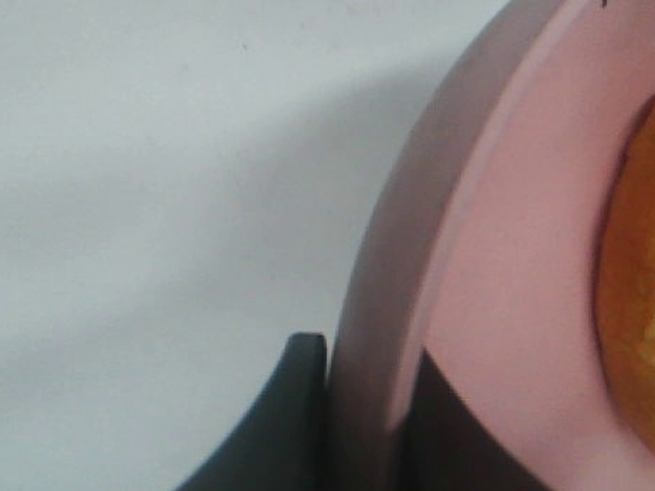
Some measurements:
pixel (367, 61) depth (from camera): 11.1 inches
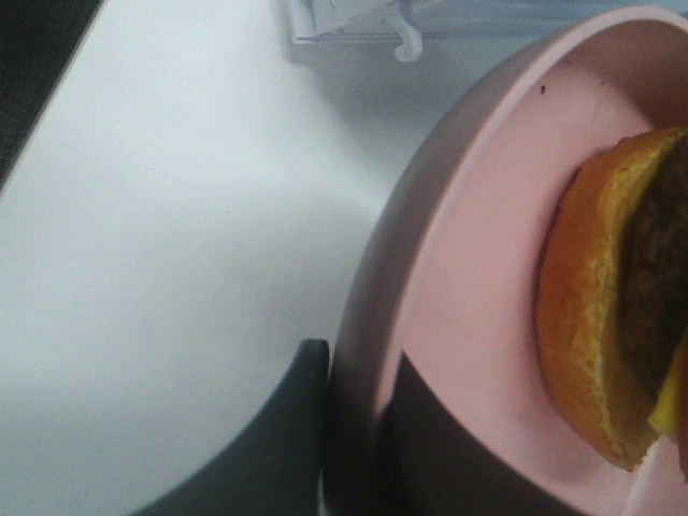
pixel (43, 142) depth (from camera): 8.2 inches
